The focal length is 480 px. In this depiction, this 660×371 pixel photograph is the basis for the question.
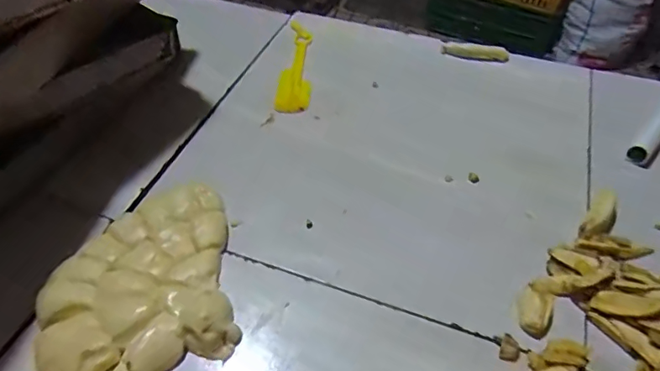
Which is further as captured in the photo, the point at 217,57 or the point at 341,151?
the point at 217,57

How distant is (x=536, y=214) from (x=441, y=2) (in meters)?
2.016

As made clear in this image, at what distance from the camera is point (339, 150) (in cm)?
72.2

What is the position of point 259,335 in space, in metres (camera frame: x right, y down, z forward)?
(-0.068, 0.143, 0.460)

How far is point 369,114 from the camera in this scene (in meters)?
0.735

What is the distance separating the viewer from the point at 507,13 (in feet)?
7.786

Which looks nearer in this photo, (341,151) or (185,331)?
(185,331)

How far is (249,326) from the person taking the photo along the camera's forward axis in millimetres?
467

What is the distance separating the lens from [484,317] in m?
0.754

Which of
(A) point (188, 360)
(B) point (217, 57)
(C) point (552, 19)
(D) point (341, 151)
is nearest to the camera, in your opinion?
(A) point (188, 360)

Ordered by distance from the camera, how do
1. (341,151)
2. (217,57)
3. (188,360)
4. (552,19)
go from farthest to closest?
1. (552,19)
2. (217,57)
3. (341,151)
4. (188,360)

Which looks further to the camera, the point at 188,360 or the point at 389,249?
the point at 389,249

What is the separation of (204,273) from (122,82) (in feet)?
0.958

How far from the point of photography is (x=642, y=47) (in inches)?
86.46

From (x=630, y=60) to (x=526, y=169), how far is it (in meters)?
1.913

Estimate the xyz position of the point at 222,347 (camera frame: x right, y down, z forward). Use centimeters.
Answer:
(-9.9, 15.0, 44.6)

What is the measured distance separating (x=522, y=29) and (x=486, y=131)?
183.4 cm

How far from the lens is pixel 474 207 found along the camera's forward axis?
79.1 centimetres

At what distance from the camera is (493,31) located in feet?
7.993

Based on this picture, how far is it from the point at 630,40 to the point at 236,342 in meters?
2.425

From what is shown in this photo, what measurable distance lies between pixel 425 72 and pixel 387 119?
0.313 feet

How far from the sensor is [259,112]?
2.250ft

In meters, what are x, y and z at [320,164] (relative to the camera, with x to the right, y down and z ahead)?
(-0.014, -0.031, 0.706)
